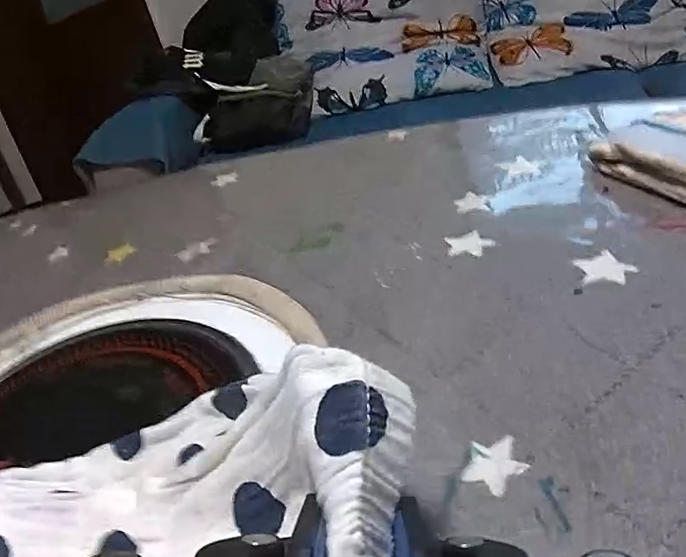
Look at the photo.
> ok so the spot at pixel (160,399) and the spot at pixel (503,102), which one is further away from the camera in this shot
The spot at pixel (503,102).
> Can you tell me whether the spot at pixel (169,556) or the spot at pixel (551,221) is closer to the camera?
The spot at pixel (169,556).
> Give me the depth of the spot at pixel (373,87). (in centimetres)
Roughly 159.3 cm.
> Can you tell how much farther the camera is from the spot at pixel (44,115) than from the spot at pixel (565,511), in centimetres?
Roughly 236.6 cm.
> How far is the spot at pixel (551,221) away from the spot at pixel (373,87), in centimetres?
Roughly 135.8 cm.
> Find the real distance, not the image one, between the spot at pixel (565,511) and the spot at pixel (169,556). (in centimetres)
Roughly 11.9 cm.
